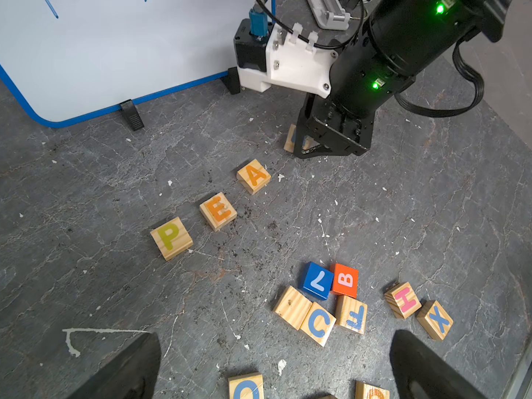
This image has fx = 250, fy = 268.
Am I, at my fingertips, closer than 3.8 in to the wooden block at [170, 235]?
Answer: No
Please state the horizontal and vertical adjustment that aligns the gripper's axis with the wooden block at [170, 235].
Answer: 4.1 in left / 1.7 in down
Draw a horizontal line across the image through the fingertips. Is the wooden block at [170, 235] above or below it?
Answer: Above
